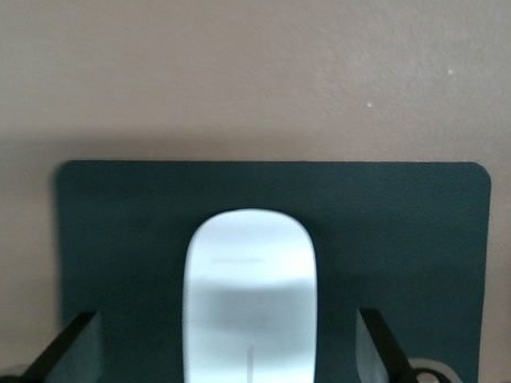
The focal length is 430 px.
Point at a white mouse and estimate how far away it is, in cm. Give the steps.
Location: (251, 312)
Opposite edges: (183, 313), (316, 313)
Size in the image = 316 - 183 = 133 px
Physical size: about 6.1 cm
Depth = focal length * physical size / size in the image = 430 * 6.1 / 133 = 19.7 cm
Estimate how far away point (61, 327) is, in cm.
21.4
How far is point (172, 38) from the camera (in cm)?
19.7
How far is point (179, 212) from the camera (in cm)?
20.7
